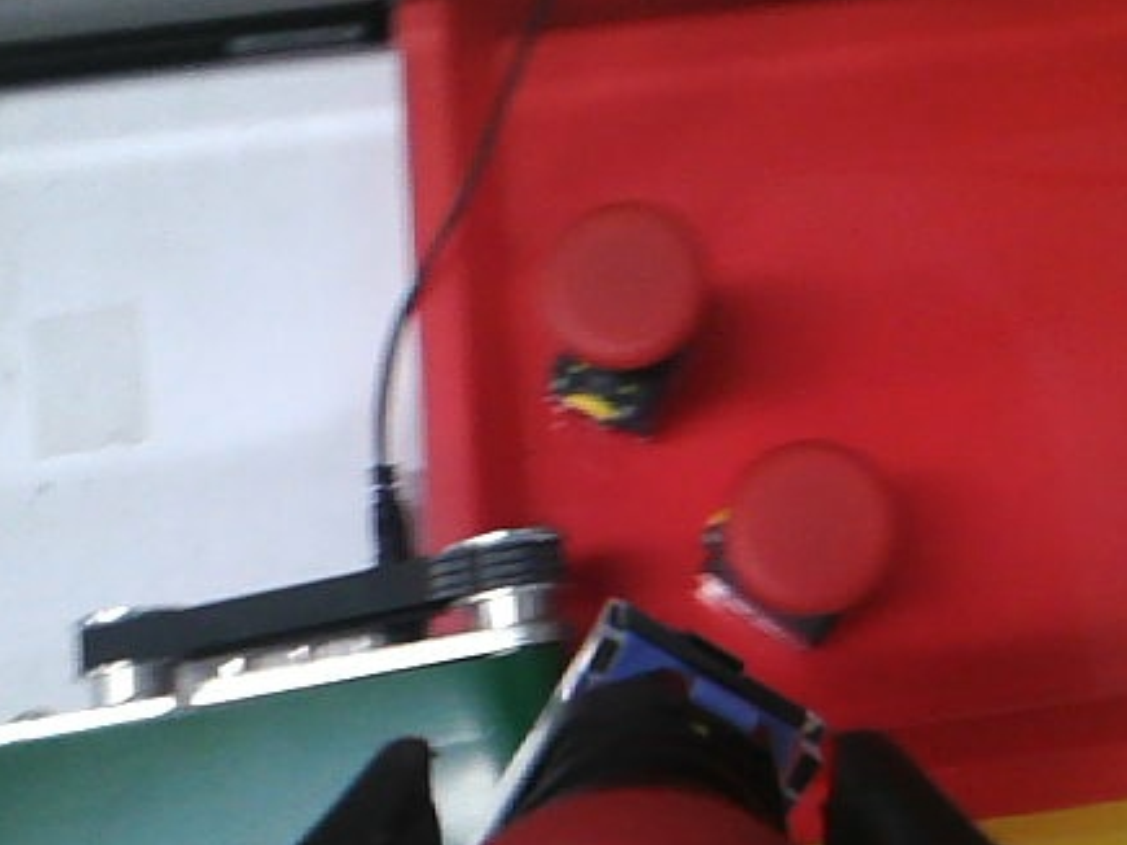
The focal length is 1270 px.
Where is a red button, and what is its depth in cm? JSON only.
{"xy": [625, 291], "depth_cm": 28.4}
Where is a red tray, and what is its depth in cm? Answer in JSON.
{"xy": [1115, 270], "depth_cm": 36.3}
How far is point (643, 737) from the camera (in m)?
0.121
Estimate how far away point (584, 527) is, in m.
0.348
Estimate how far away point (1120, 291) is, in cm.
36.2
